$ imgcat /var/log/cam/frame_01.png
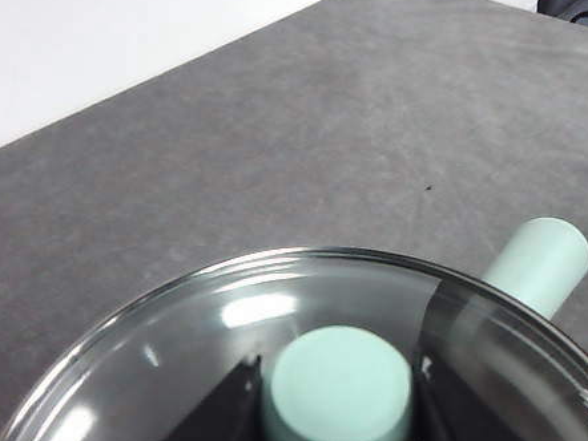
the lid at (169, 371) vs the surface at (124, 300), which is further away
the surface at (124, 300)
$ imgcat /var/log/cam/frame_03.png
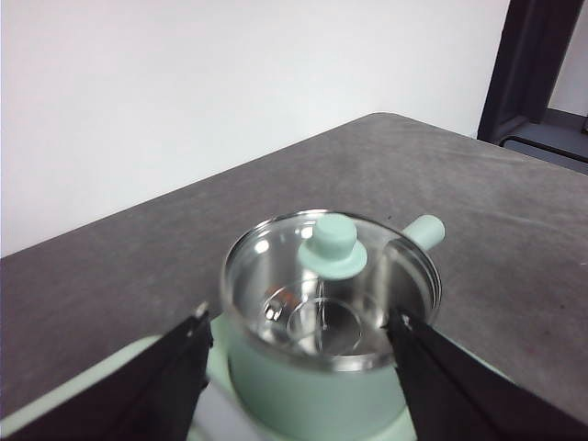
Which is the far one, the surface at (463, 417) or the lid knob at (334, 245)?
the lid knob at (334, 245)
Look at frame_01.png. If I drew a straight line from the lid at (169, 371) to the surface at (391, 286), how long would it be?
6.9 cm
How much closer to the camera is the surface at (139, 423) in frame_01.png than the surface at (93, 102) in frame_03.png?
37.8 cm
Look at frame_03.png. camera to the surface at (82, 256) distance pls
53.9 cm
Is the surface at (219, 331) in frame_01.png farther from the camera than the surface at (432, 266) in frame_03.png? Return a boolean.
false
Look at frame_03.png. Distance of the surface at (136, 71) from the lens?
56.3 cm
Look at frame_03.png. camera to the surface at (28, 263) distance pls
52.5 cm
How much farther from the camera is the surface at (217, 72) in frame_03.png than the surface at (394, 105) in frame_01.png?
10.8 cm
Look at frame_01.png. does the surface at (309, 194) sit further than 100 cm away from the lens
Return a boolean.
false
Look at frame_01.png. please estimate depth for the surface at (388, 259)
18.6 cm
